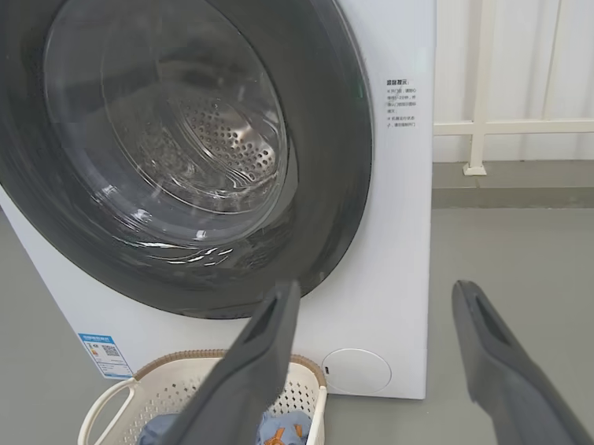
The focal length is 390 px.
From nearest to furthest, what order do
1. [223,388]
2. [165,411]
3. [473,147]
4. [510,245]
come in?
[223,388], [165,411], [510,245], [473,147]

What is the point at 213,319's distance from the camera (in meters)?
0.59

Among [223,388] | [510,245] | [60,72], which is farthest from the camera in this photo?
[510,245]

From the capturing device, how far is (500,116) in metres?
1.13

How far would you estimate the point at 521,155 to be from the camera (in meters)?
1.22

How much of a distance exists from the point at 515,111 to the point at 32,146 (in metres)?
1.17

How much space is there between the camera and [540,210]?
3.426 feet

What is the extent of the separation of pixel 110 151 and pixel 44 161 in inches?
2.86

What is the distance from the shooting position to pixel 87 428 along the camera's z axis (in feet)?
1.64

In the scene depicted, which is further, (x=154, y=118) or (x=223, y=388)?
(x=154, y=118)

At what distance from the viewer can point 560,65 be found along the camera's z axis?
100.9cm

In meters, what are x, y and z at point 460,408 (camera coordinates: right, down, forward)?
(0.246, 0.285, 0.559)

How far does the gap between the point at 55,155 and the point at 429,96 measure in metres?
0.45

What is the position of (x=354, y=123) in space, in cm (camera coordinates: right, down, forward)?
(5.0, -8.8, 34.4)

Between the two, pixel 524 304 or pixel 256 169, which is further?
pixel 524 304

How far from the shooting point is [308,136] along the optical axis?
15.10 inches

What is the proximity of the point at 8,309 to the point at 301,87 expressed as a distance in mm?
1020

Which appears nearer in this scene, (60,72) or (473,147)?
(60,72)

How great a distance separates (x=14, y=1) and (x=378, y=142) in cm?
38.3

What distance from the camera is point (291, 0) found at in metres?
0.32

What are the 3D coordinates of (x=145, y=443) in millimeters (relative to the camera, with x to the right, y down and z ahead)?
(-204, 300, 556)

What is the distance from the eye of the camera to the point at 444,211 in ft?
3.69

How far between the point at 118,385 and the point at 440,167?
107.2 cm
